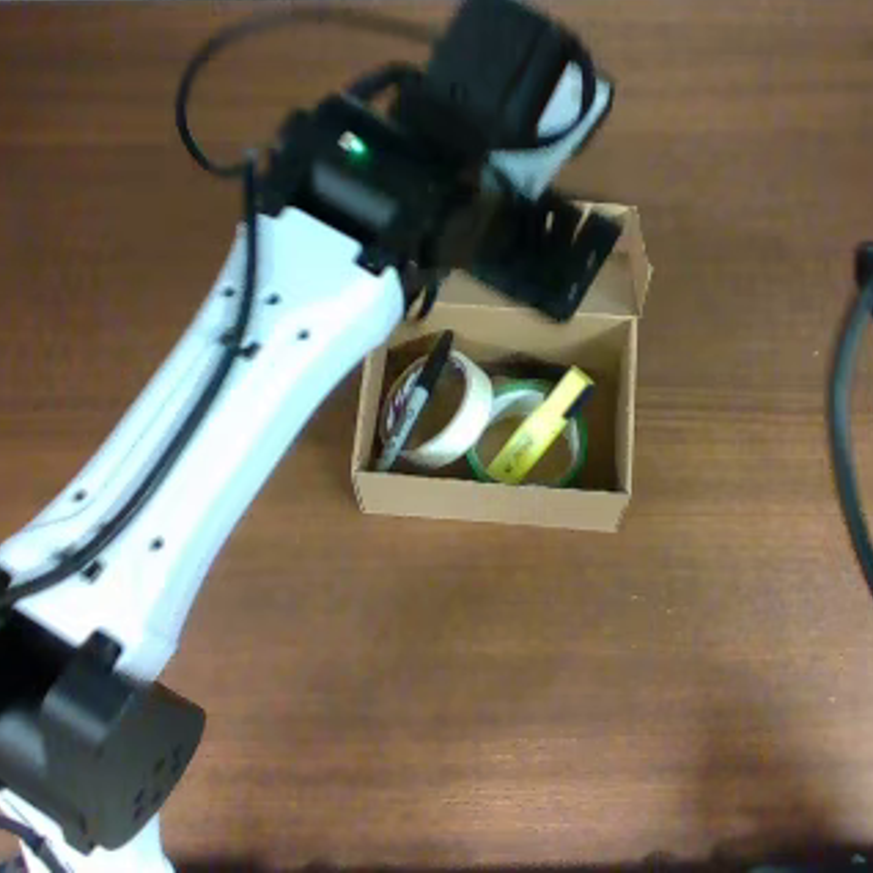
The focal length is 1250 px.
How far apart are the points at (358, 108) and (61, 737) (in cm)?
26.0
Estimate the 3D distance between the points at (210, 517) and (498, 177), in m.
0.242
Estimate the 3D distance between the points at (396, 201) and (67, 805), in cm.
26.0
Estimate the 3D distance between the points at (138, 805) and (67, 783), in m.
0.042
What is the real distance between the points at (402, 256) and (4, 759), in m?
0.244
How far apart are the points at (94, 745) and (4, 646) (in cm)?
9.3
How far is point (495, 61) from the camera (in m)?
0.534
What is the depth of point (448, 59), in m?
0.539
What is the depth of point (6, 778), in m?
0.480
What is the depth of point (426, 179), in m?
0.486
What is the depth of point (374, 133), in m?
0.495
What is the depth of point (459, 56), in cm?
53.8
